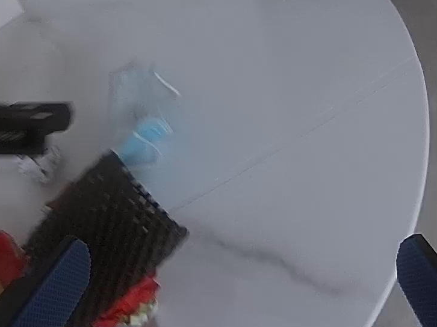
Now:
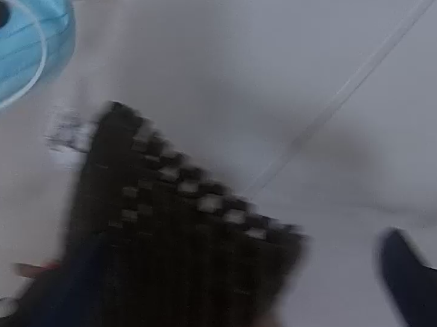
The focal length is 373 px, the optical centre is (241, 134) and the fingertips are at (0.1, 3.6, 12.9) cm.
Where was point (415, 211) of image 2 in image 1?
[238, 248]
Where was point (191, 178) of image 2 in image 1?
[144, 196]
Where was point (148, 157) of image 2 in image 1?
[126, 180]
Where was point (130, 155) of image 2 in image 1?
[118, 177]
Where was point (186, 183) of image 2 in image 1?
[141, 197]
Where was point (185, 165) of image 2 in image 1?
[141, 190]
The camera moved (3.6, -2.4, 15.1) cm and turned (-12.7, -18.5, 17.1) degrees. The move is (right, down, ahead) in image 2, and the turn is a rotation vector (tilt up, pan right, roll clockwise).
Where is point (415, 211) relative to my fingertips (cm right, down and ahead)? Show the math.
In image 1: (238, 248)
Lens distortion: large, but it mostly cancels out here
Without the rotation = (238, 248) rotated by (12.7, 18.5, -17.1) degrees = (382, 144)
Parallax in y = 144 - 211 = -67 px
Pixels from centre = 144 - 134 = 10 px
Depth = (focal length * move down - pixels from centre * move ahead) / parallax = (373 * (-2.4) - 10 * 15.1) / (-67) = (-895.2 - 151) / (-67) = -1046.2 / (-67) = 15.6 cm
Right of the camera ≈ 8.0 cm
Down from the camera ≈ 3.6 cm
Offset = (right, down, depth) - fingertips = (8.0, 3.6, 15.6) - (0.1, 3.6, 12.9) = (7.9, 0.0, 2.7) cm
Between the fingers? no
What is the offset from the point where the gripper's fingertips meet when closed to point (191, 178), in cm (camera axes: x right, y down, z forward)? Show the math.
In image 1: (144, 196)
Lens distortion: too large to triangulate
Estimated depth ≈ 11.5 cm
Right of the camera = (x - centre x) * depth / focal length = (191 - 241) * 11.5 / 373 = -1.5 cm
Down from the camera = (y - centre y) * depth / focal length = (178 - 134) * 11.5 / 373 = 1.4 cm
Offset = (right, down, depth) - fingertips = (-1.5, 1.4, 11.5) - (0.1, 3.6, 12.9) = (-1.6, -2.2, -1.4) cm
Between the fingers? no
